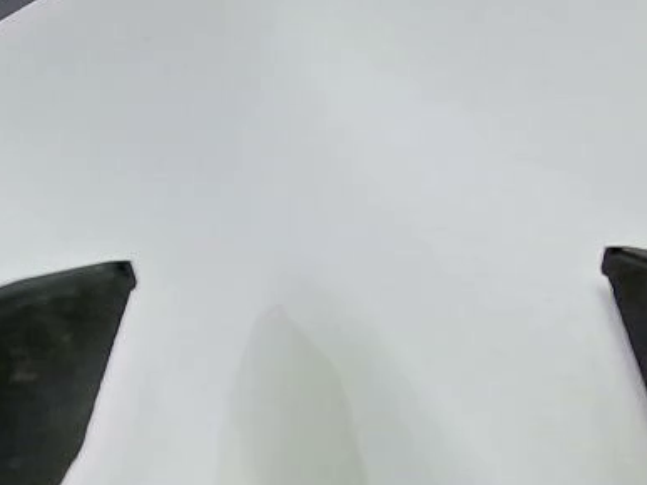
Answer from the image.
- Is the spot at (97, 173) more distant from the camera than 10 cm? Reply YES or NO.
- YES.
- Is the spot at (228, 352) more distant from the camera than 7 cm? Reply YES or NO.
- YES.
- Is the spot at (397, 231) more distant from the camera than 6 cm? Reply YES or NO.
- YES.
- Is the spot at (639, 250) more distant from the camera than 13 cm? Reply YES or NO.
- NO.
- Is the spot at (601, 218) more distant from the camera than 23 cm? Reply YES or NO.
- NO.
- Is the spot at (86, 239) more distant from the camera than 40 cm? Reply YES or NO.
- NO.
